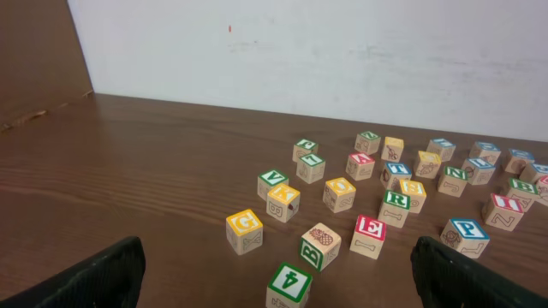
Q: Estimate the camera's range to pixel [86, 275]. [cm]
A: ~6.8 centimeters.
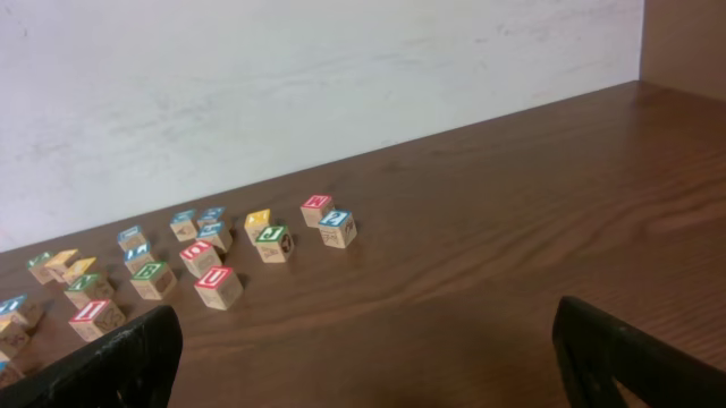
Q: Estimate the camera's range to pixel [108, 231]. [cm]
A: ~59.5 centimeters.
